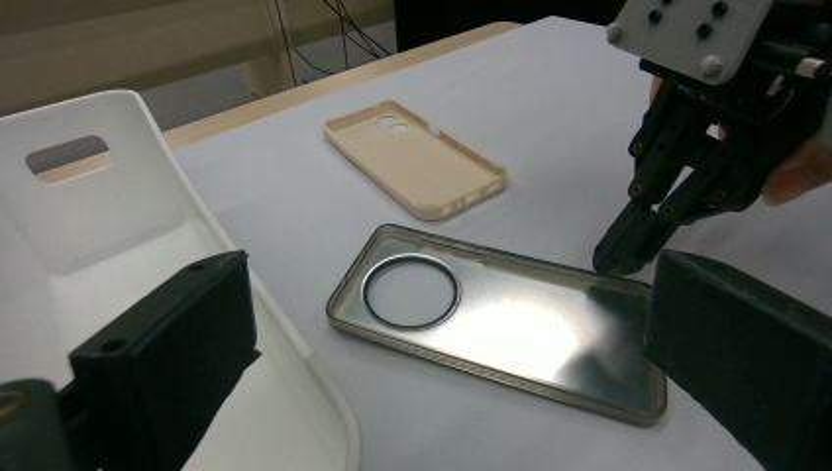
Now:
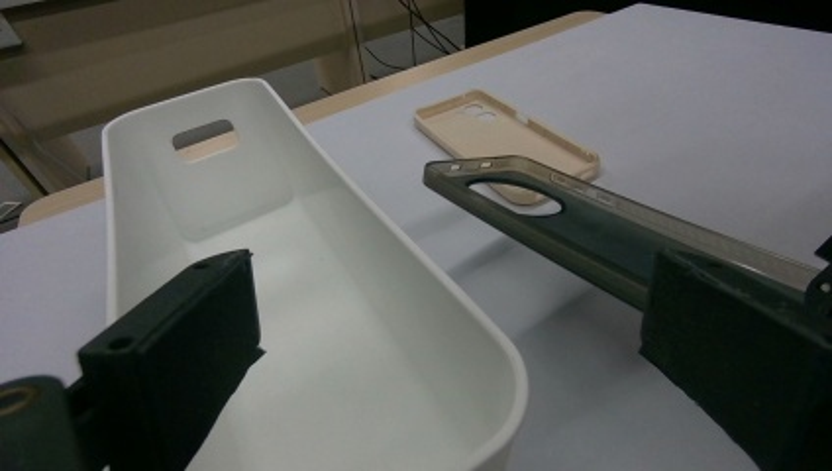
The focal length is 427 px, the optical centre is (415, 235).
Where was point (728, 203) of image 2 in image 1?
hidden
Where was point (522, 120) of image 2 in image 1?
[434, 132]
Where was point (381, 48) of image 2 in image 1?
[314, 52]
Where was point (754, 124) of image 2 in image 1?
hidden
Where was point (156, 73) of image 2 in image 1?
[57, 75]
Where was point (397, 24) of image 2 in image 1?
[328, 29]
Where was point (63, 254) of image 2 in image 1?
out of view
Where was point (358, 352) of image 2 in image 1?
[242, 393]
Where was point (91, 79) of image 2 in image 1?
out of view
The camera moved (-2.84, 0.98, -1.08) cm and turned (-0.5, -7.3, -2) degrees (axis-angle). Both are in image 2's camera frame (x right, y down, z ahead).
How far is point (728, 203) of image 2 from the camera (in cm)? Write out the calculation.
Match in image 1: hidden, so can't triangulate
Depth ≈ 27.8 cm
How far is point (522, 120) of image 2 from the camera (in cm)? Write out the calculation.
Match in image 1: (434, 132)
Lens distortion: small
With the camera's turn undone = (434, 132) rotated by (0.5, 7.3, 2) degrees = (493, 128)
Parallax in x = 493 - 522 = -29 px
Pixels from centre = 493 - 415 = 78 px
Depth = (focal length × move right - pixels from centre × move ahead) / parallax = (427 × (-2.84) - 78 × (-1.08)) / (-29) = (-1212.68 - (-84.24)) / (-29) = -1128.44 / (-29) = 38.9 cm
